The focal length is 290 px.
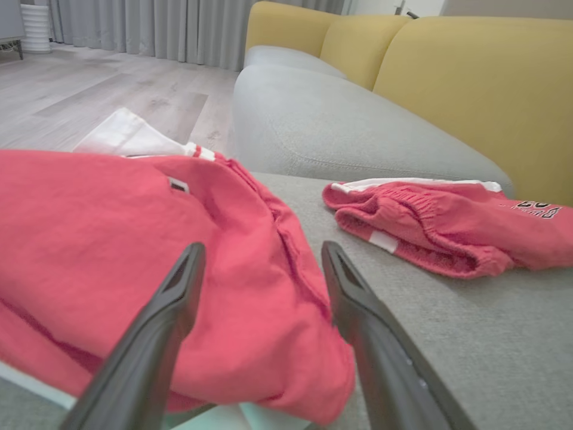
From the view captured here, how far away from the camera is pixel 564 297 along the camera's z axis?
0.756 ft

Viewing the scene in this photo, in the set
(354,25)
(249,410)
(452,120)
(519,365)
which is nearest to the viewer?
(249,410)

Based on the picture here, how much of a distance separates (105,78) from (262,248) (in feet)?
7.890

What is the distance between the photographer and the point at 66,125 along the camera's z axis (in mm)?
1205

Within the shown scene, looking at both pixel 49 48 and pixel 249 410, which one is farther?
pixel 49 48

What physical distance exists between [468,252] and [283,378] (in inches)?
6.50

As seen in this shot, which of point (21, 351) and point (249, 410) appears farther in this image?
point (249, 410)

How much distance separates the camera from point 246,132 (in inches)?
31.50

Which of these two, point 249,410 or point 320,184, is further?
point 320,184

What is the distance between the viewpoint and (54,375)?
91mm

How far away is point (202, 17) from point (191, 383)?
11.864 ft

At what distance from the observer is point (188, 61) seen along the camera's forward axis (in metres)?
3.130

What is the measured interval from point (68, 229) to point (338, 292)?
10.8 centimetres

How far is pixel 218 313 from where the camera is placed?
0.131 m

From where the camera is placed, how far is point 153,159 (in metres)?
0.154

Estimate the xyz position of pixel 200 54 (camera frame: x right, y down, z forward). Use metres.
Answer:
(-0.919, -1.730, 3.113)

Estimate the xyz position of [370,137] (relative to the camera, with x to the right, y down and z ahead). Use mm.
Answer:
(169, -156, 611)

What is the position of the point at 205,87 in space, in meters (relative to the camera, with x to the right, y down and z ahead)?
(-0.642, -1.012, 2.302)

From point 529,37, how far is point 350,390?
1.003 metres

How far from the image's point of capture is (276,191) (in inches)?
11.64

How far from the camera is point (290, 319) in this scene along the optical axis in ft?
0.431

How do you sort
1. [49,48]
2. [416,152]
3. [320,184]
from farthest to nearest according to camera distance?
[49,48], [416,152], [320,184]

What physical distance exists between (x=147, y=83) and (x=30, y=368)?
2419 mm
